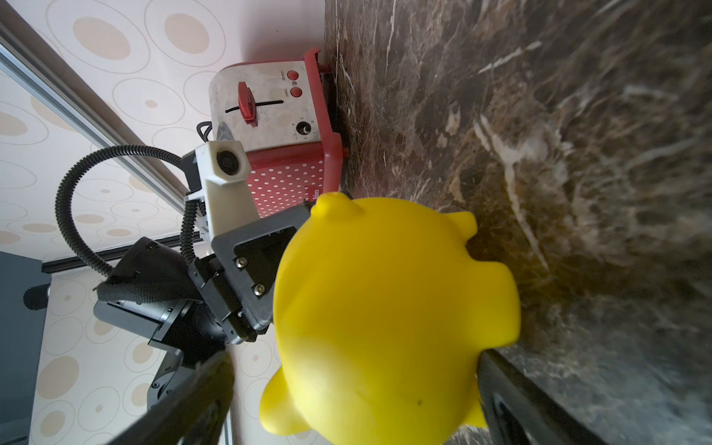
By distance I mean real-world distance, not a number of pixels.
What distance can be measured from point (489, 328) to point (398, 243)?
1.69 inches

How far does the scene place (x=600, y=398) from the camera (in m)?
0.09

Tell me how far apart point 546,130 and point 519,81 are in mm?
22

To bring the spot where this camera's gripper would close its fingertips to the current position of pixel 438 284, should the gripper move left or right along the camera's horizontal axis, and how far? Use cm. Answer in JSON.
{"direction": "right", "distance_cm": 3.0}

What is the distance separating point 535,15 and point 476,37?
29 mm

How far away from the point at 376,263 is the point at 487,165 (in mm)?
74

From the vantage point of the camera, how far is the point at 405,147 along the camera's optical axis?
20.0cm

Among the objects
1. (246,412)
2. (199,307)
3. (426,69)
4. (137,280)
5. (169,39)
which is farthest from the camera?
(246,412)

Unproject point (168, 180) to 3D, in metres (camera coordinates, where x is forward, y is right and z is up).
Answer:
(0.644, -0.482, 0.098)

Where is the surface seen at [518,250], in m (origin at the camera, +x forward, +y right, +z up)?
(0.113, 0.074, -0.012)

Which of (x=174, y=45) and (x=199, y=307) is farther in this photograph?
(x=174, y=45)

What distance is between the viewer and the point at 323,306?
9.0cm

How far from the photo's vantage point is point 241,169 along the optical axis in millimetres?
213

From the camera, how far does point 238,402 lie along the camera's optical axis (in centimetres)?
78.9

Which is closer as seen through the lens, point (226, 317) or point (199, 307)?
point (226, 317)

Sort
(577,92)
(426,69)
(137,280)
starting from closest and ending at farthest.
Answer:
(577,92) < (426,69) < (137,280)

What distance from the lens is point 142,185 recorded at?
0.64 m

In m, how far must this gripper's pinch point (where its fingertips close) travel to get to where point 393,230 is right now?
0.05

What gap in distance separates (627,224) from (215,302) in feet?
0.68

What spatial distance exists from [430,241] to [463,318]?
0.095 feet

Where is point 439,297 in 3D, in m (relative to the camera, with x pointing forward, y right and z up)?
(0.091, 0.031, -0.026)

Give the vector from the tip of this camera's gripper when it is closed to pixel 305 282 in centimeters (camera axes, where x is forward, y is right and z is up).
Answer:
(0.1, -2.0, 2.9)

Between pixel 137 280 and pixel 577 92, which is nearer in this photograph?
pixel 577 92

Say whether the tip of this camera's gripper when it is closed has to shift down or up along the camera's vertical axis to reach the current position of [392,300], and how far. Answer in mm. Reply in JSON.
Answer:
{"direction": "up", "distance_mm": 24}

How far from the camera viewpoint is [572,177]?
0.281ft

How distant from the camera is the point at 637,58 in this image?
6.5 cm

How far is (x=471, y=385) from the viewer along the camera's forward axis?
0.296ft
